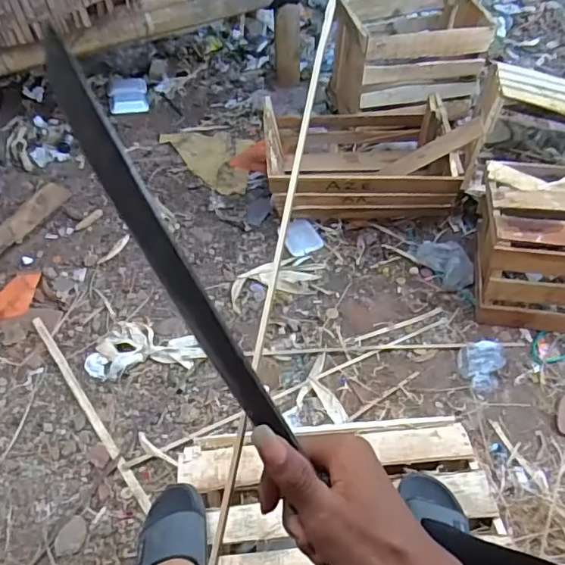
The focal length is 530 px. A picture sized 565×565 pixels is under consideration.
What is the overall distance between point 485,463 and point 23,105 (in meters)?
2.529

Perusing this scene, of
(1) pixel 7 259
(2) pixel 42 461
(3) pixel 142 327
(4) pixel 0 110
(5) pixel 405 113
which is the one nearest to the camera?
(2) pixel 42 461

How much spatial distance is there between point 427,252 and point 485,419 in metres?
0.627

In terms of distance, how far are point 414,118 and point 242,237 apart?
87.5 centimetres

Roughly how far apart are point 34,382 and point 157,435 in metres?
0.429

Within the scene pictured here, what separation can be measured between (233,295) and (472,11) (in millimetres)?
1520

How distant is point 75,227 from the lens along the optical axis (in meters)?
2.011

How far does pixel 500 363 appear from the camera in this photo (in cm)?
150.9

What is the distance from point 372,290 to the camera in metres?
1.751

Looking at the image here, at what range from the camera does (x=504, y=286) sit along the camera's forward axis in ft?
5.028

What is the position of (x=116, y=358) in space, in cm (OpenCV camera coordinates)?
(-49.4, 22.6, 158.3)

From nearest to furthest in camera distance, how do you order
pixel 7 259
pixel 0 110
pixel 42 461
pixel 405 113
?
pixel 42 461
pixel 7 259
pixel 405 113
pixel 0 110

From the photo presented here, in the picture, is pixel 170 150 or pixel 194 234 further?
pixel 170 150

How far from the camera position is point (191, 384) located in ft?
4.994

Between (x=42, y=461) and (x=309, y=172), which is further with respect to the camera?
(x=309, y=172)

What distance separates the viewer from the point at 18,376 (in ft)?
5.133

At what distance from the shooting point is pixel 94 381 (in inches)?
60.47

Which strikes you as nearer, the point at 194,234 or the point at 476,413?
the point at 476,413

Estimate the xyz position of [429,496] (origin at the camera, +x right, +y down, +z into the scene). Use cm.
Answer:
(23.5, 34.3, 85.4)

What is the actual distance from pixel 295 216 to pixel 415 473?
123.5cm

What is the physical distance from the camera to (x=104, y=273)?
1842 millimetres

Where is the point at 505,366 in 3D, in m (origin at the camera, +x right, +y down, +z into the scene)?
(0.643, 0.243, 1.535)

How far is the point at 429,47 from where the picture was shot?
2014 mm
